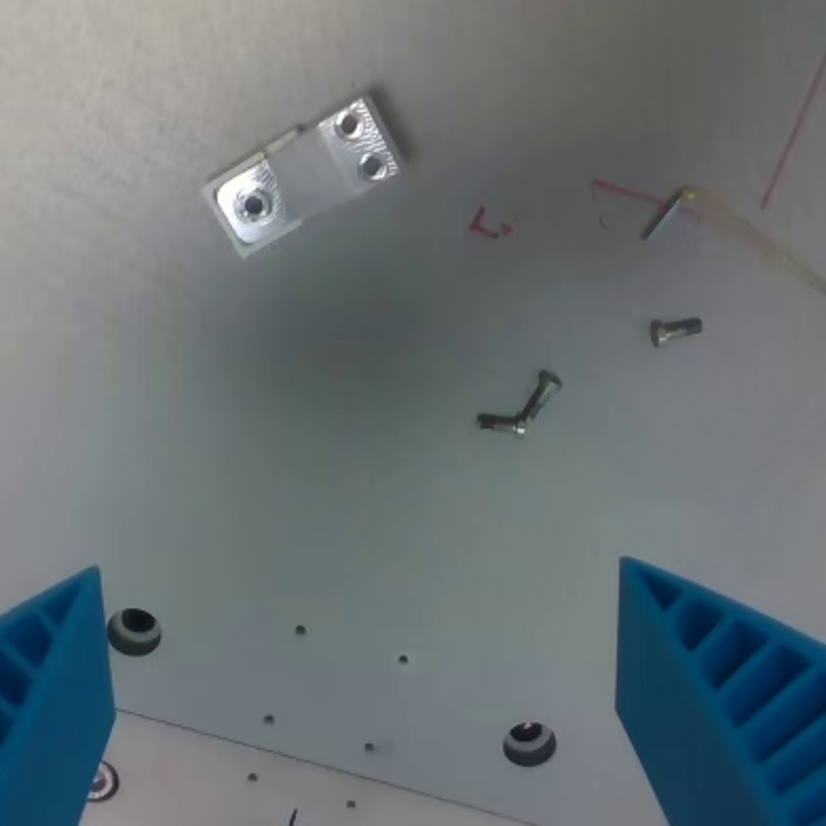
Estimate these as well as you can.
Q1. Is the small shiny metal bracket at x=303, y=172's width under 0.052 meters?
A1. yes

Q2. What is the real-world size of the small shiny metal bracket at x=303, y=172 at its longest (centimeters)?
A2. 5.2 centimeters

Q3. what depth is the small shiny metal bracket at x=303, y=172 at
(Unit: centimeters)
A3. 33.7 centimeters

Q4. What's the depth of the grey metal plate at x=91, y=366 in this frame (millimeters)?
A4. 385 millimeters

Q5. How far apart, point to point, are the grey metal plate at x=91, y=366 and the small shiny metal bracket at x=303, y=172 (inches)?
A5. 3.6 inches

